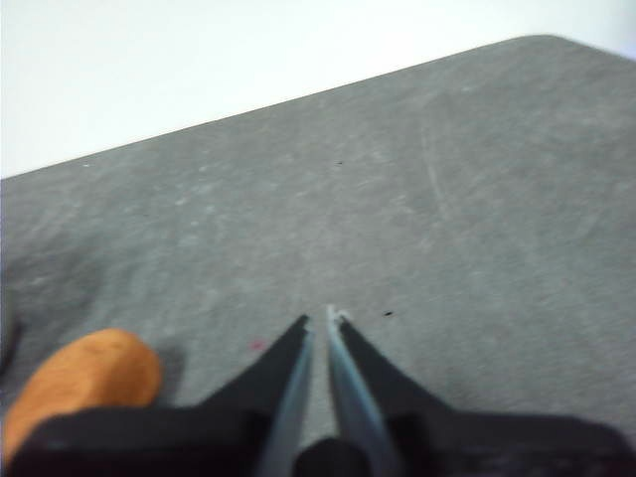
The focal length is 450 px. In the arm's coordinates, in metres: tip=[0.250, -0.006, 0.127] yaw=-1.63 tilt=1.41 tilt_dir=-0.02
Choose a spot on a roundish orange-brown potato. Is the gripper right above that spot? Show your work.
Roundish orange-brown potato: at (84, 382)
Spot straight below the gripper: below the image
Offset right in the image ≈ -0.142 m
Offset up in the image ≈ 0.061 m
Image right, in the arm's axes = (cos(yaw), sin(yaw)) = (cos(-1.63), sin(-1.63)) = (-0.059, -0.998)
Image up, in the arm's axes = (-sin(yaw), cos(yaw)) = (0.998, -0.059)
Move = offset right * image right + offset up * image up = -0.142 * (-0.059, -0.998) + 0.061 * (0.998, -0.059) = (0.069, 0.138) m
New position = tip + move = (0.250, -0.006) + (0.069, 0.138) = (0.319, 0.132) m
Length of the move = sqrt(0.069^2 + 0.138^2) = 0.154 m
Lined up (within 0.02 m)? 0.154 >= 0.02, so no
